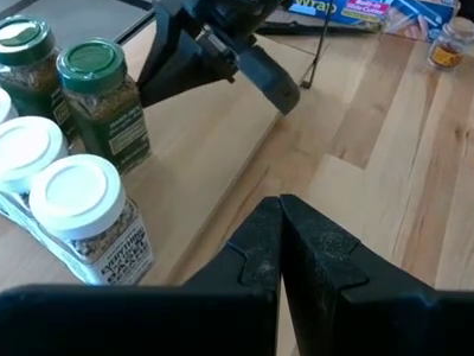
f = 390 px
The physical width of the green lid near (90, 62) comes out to 0.04 metres.
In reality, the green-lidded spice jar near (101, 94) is 0.05 metres wide.
